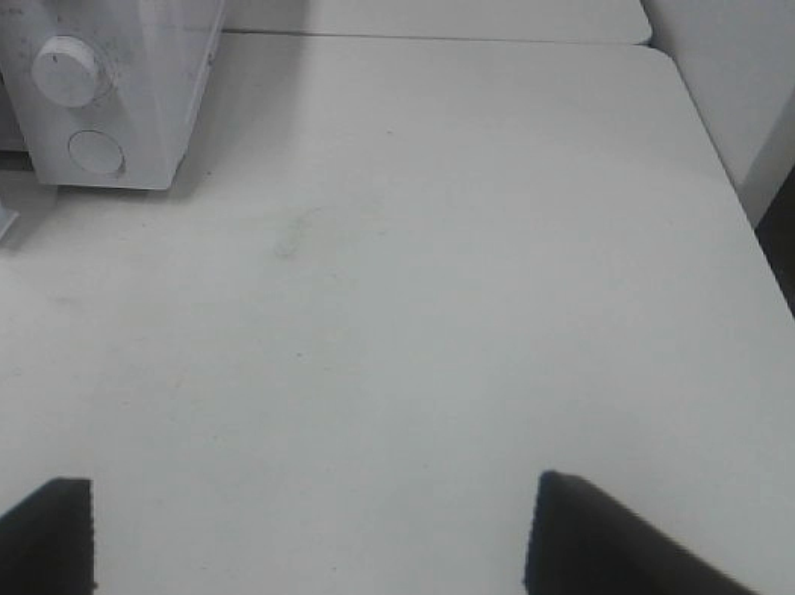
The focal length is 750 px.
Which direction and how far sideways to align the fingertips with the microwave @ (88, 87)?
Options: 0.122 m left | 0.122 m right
0.122 m left
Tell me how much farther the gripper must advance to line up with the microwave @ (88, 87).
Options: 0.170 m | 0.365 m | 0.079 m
0.365 m
